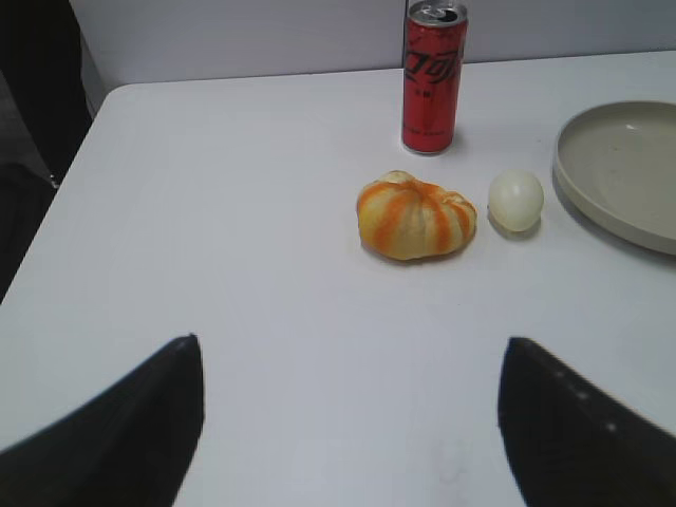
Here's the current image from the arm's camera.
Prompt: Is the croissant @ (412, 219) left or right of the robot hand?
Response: right

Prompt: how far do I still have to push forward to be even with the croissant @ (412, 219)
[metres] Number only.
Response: 0.285

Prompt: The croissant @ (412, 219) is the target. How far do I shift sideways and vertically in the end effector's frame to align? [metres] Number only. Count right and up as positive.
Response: (0.052, -0.055)

